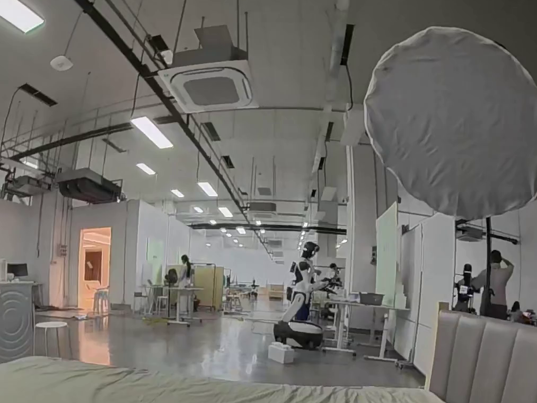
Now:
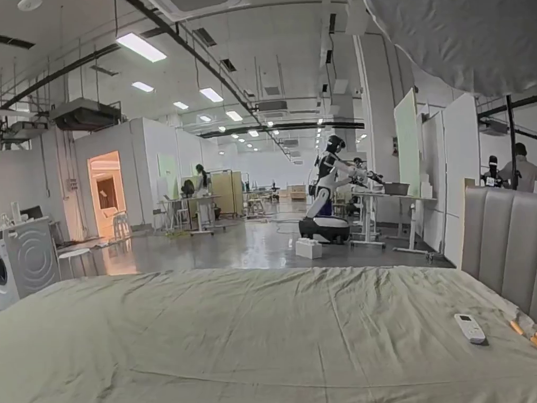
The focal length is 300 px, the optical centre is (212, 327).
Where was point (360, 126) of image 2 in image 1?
[342, 232]
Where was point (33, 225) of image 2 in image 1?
[17, 286]
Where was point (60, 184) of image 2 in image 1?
[51, 247]
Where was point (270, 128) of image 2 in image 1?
[257, 226]
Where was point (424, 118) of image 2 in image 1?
[404, 230]
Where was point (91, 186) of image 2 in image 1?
[80, 256]
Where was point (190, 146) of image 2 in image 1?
[179, 234]
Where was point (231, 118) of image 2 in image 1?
[222, 213]
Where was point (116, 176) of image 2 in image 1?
[105, 251]
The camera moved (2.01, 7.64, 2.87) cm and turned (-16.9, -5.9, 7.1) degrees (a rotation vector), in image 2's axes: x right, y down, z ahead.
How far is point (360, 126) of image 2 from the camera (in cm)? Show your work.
Same point in image 1: (342, 232)
Lens distortion: too large to triangulate
Depth by eye ≈ 551.1 cm
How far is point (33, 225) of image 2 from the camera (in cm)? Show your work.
Same point in image 1: (17, 286)
Lens distortion: too large to triangulate
Depth by eye ≈ 250.3 cm
